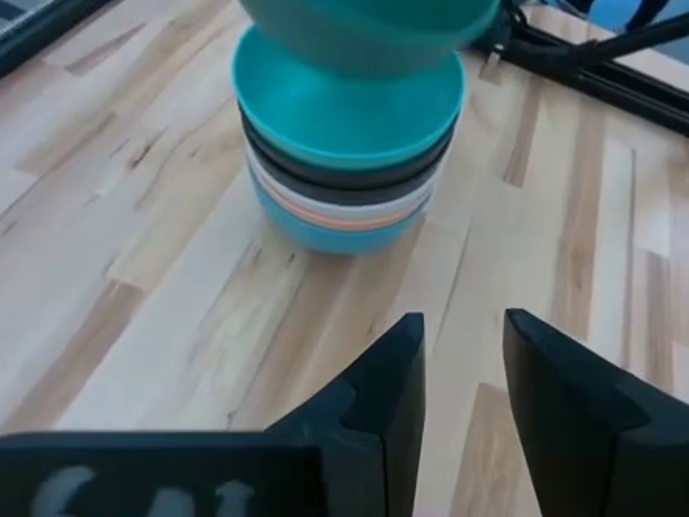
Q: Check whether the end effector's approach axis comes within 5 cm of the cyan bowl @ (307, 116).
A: no
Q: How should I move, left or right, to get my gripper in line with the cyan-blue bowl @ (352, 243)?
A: left
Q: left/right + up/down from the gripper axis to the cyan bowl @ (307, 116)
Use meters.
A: To center the cyan bowl @ (307, 116) on the tool axis, the gripper moves 0.078 m left and 0.026 m up.
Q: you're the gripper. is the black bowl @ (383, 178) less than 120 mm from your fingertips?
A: no
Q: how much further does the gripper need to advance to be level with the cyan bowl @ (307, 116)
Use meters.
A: 0.217 m from the fingertips.
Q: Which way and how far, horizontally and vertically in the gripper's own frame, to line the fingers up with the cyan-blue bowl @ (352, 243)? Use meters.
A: Move the gripper 0.058 m left and 0.066 m down.
